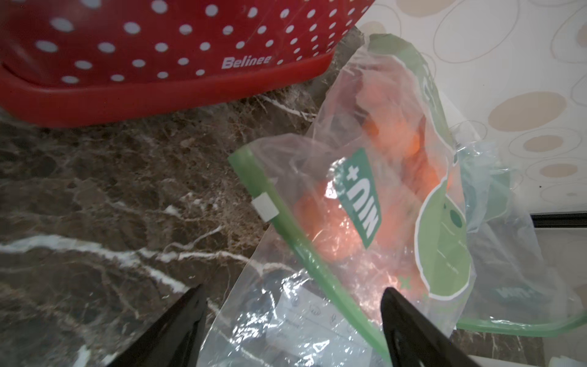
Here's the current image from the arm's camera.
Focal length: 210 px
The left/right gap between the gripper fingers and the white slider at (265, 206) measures 1.4 centimeters left.
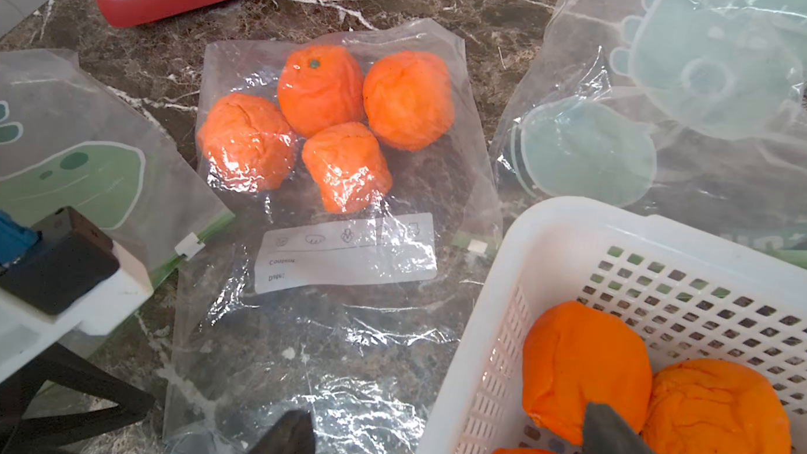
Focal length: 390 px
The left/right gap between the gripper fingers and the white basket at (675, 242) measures 11.0 centimeters right.
